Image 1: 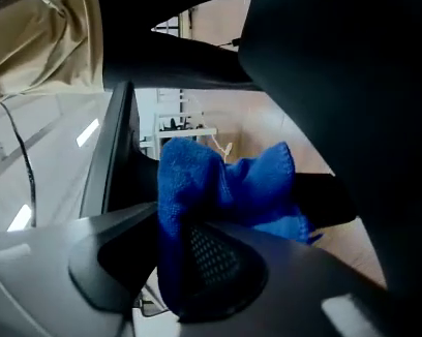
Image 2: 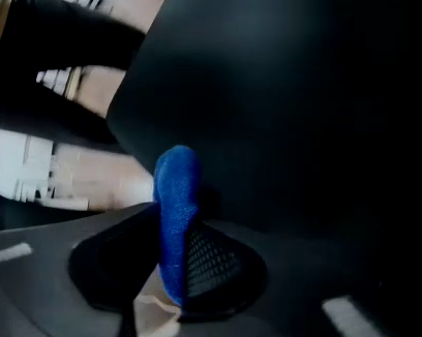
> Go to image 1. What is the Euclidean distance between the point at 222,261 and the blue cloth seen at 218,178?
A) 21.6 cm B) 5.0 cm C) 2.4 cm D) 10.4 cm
B)
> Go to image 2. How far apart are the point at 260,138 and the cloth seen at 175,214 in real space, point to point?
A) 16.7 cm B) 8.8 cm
B)
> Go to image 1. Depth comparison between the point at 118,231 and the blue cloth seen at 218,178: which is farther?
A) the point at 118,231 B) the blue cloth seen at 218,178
B)
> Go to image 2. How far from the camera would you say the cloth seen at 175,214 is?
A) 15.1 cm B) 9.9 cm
B)
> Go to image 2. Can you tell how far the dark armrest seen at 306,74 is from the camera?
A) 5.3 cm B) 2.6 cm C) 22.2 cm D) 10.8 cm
D)
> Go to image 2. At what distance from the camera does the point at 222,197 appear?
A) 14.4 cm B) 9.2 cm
A)
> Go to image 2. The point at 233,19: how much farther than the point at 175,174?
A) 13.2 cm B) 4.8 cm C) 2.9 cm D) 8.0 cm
C)
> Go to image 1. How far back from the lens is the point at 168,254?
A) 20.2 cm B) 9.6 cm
B)
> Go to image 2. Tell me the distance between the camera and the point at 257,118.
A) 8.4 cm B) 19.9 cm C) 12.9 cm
C)
